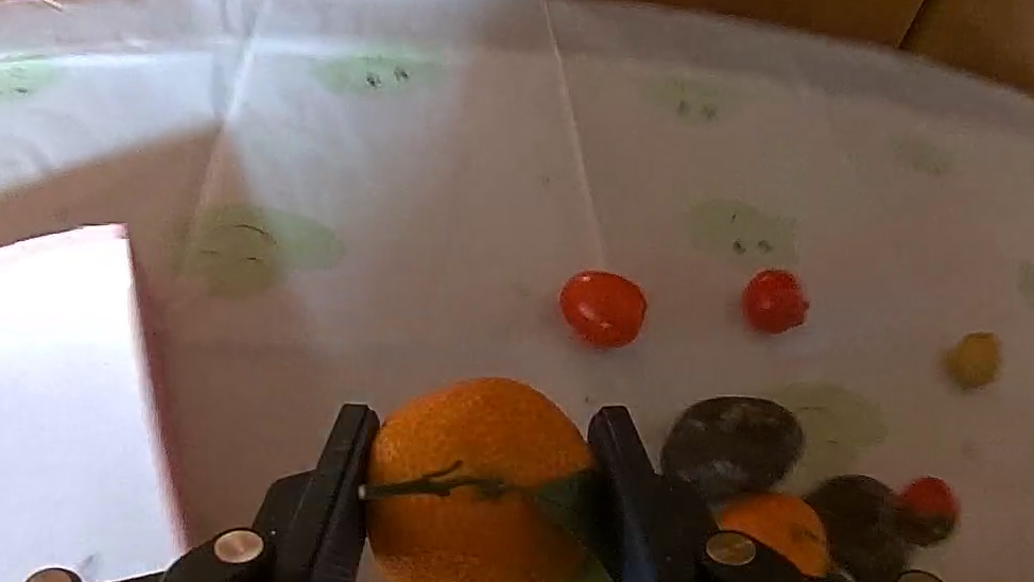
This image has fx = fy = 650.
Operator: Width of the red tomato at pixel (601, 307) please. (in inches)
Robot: approximately 1.2 in
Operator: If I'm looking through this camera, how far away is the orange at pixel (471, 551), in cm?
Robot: approximately 9.0 cm
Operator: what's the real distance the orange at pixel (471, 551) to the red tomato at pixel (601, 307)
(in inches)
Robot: approximately 5.5 in
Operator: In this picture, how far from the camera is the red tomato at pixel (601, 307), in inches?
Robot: approximately 8.7 in
